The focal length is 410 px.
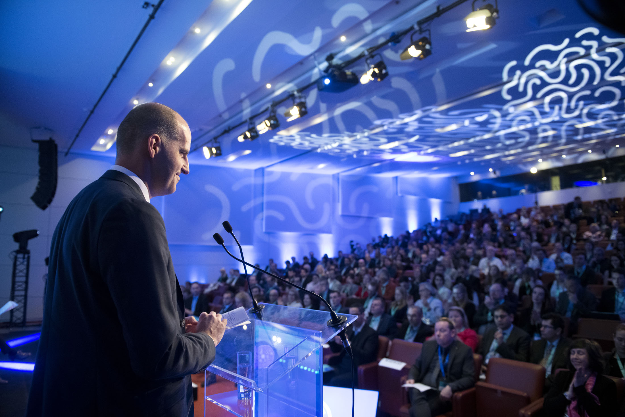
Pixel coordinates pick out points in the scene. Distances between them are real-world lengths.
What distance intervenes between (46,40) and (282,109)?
11.2 ft

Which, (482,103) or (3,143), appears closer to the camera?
(482,103)

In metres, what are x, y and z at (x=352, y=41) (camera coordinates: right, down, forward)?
(0.48, -1.97, 4.90)

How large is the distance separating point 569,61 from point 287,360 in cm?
601

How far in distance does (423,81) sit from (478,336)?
3.56 m

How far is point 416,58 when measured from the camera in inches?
196

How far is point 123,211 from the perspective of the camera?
89 cm

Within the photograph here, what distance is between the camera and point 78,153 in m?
9.91

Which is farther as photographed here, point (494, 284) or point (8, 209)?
point (8, 209)

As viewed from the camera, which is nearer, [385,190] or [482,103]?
[482,103]

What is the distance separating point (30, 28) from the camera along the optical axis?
14.5 feet

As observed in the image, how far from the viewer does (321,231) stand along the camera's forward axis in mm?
12766

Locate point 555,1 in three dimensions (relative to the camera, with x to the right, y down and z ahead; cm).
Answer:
(239, -204, 408)

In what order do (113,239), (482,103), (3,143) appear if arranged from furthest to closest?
(3,143), (482,103), (113,239)

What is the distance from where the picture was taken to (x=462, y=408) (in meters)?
3.11

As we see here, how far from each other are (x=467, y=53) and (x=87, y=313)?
543 centimetres

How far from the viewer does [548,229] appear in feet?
32.2

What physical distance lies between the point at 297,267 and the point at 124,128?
1042 centimetres

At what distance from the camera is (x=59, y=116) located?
7.10 meters

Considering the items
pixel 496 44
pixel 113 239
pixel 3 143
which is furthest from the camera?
pixel 3 143

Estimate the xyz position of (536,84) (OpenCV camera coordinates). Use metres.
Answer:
(3.33, -1.85, 6.16)

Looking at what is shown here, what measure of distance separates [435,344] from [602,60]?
458 cm

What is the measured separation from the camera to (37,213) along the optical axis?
9.34 meters
